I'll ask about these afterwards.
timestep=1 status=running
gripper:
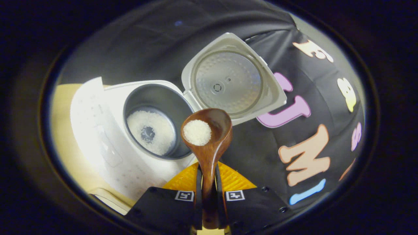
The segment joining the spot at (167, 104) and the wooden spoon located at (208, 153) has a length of 23.9 cm.
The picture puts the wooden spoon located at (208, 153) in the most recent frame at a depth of 11.5 cm.
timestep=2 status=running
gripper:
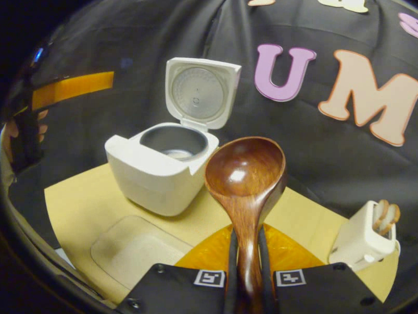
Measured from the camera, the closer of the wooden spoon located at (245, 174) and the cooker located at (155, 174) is the wooden spoon.
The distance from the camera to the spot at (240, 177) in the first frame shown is 9.3 cm.
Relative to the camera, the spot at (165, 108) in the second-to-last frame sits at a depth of 30.3 cm.
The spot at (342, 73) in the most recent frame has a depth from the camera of 36.1 cm.
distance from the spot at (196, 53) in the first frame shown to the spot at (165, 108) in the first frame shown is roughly 42.0 cm
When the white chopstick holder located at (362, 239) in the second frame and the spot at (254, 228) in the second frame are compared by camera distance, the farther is the white chopstick holder located at (362, 239) in the second frame.
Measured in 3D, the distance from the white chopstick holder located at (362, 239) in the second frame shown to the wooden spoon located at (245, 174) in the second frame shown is 33.2 cm.
